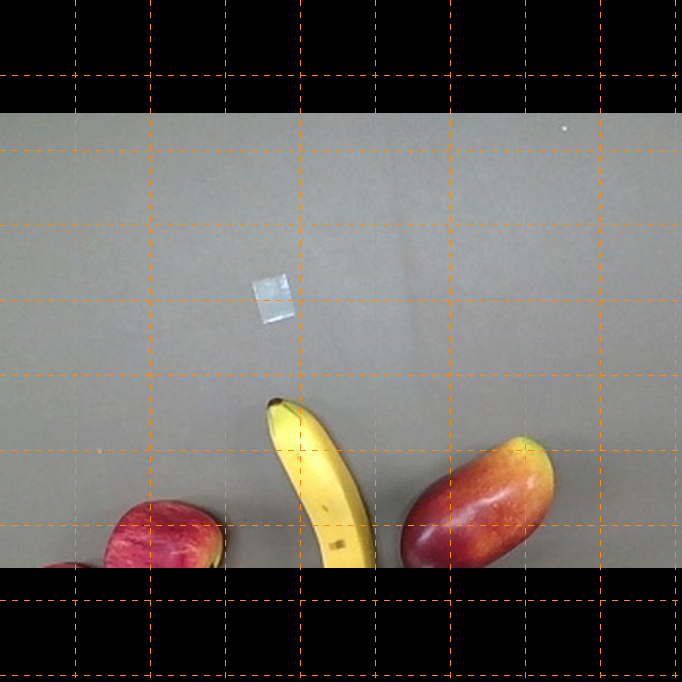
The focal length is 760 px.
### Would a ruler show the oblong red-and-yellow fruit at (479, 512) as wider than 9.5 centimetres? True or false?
false

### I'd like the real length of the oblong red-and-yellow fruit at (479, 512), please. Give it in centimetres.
11.7 centimetres

